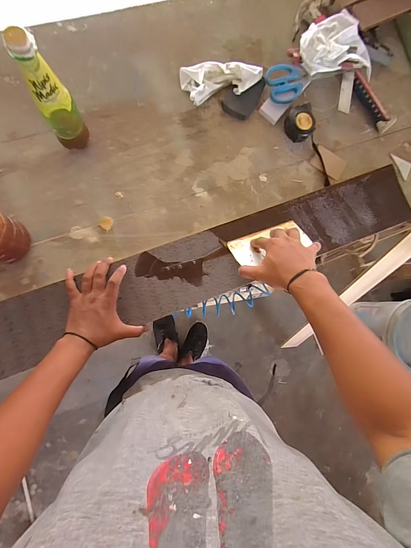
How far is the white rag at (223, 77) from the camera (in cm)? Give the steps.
Edge pixels: (180, 87), (263, 69)
True size ~ 17.4 cm
Size in the image = sqrt((263 - 180)**2 + (87 - 69)**2) = 85 px
Focal length ~ 270 px
Distance from the camera = focal length * true size / size in the image = 270 * 17.4 / 85 = 55.3 cm
